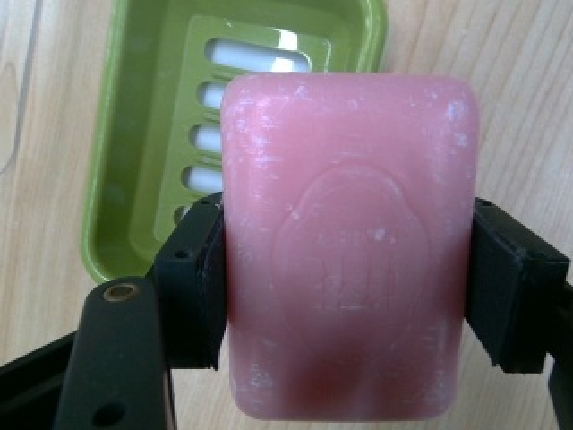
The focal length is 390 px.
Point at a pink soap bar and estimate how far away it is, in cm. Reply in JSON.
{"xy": [351, 146], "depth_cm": 6.6}
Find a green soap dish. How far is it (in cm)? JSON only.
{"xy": [185, 43], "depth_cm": 15.2}
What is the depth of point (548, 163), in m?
0.155
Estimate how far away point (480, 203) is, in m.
0.086
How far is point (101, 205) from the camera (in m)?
0.143
